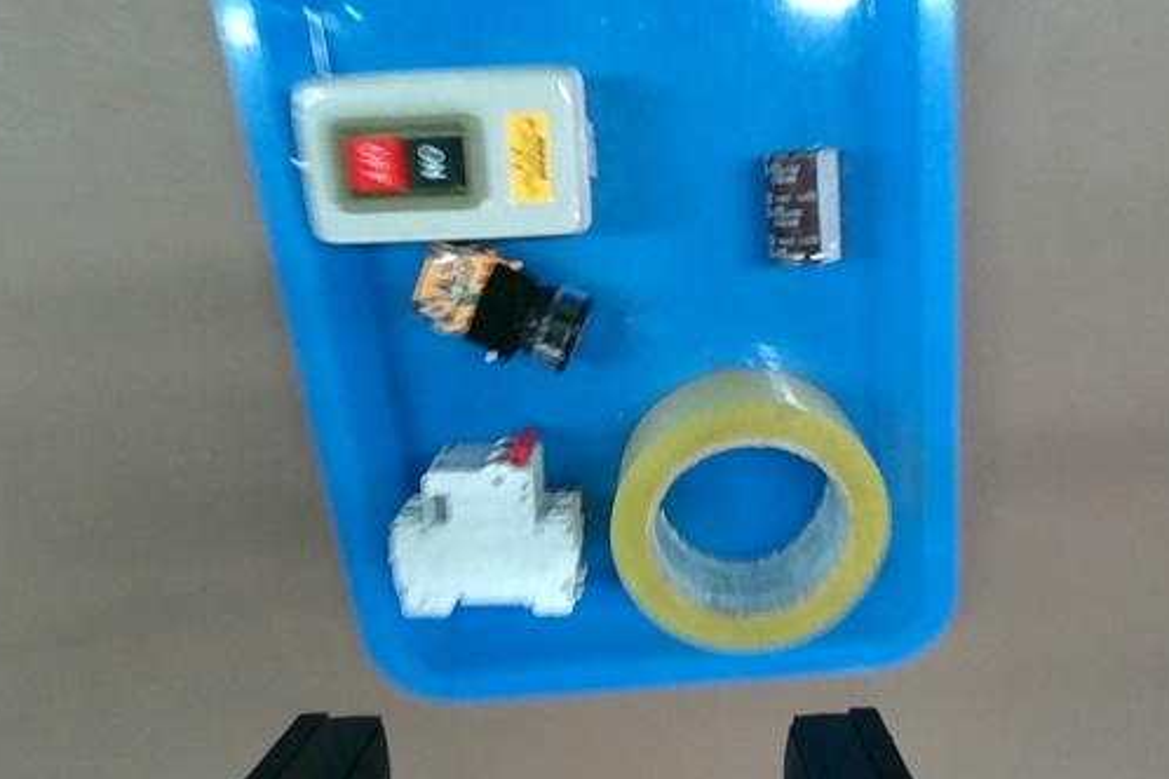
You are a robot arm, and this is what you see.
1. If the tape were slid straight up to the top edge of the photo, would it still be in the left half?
no
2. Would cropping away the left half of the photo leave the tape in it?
yes
